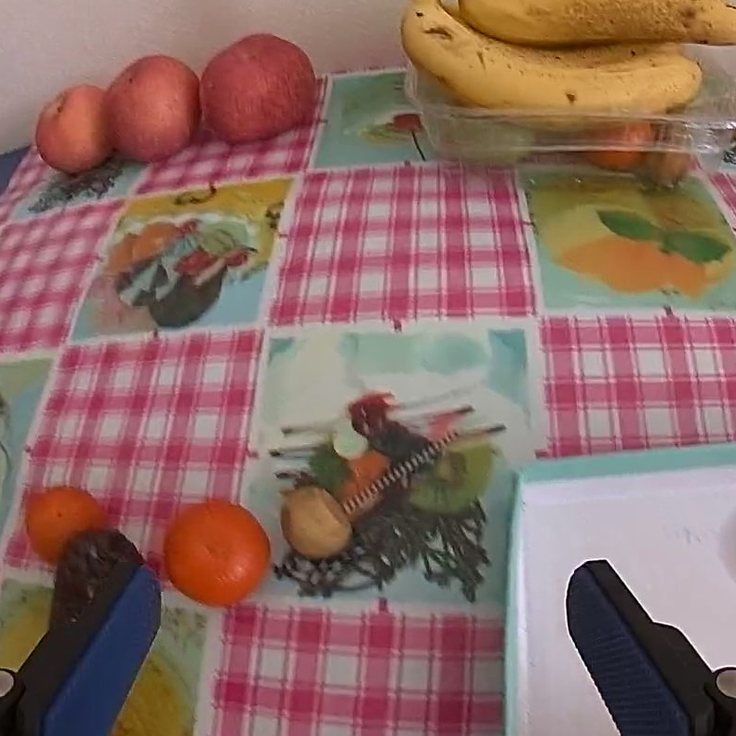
1. What does the orange at x=214, y=560 measure across? Tell me briefly.
Best guess: 1.5 in.
2. width check, the small tan-brown round fruit at x=313, y=522 vs 2 in: is it wider
nope
3. Need depth of the small tan-brown round fruit at x=313, y=522 from the camera. Answer in a sentence.
I'd say 7.8 in.
